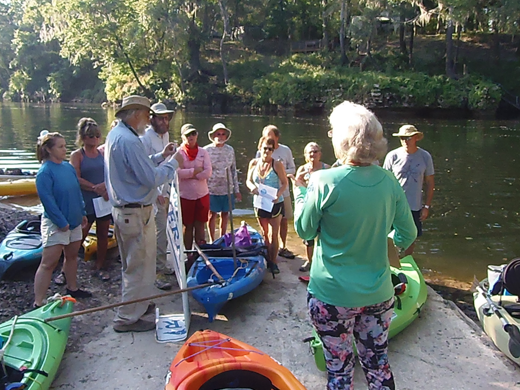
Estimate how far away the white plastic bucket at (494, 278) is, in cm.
484.4
